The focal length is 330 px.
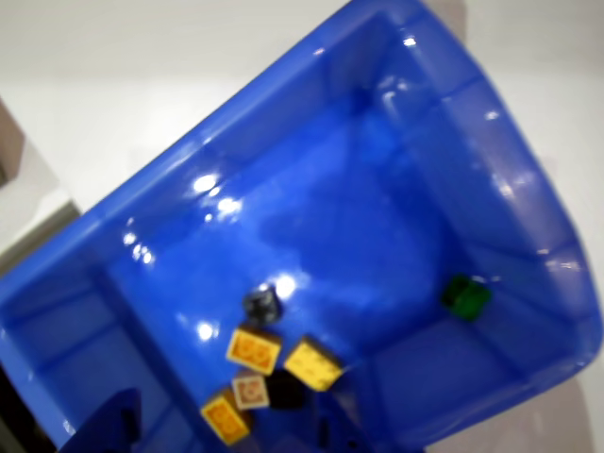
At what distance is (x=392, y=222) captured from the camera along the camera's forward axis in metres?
0.177

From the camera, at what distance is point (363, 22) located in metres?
0.110

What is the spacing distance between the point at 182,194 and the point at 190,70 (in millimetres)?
78

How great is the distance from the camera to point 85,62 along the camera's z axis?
19.6 cm

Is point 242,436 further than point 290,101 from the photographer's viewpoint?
Yes

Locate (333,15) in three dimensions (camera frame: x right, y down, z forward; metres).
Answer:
(0.011, -0.073, 0.111)

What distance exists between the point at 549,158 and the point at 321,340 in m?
0.154

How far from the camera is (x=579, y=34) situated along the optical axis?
6.14 inches

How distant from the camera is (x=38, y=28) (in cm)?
19.8

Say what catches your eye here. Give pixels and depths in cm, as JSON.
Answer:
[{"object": "black brick", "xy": [283, 389], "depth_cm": 18.1}, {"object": "bin", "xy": [491, 169], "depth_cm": 10.8}]

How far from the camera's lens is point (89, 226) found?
137 millimetres

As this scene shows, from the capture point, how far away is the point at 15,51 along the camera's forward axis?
20.2 centimetres

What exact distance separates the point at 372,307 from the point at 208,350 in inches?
4.11

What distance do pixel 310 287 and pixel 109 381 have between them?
119 mm

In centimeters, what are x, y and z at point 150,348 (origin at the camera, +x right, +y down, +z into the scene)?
(-9.3, 7.3, 20.4)

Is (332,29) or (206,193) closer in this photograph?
(332,29)

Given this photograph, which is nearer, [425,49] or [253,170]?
[425,49]

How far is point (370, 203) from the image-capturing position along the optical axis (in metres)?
0.177
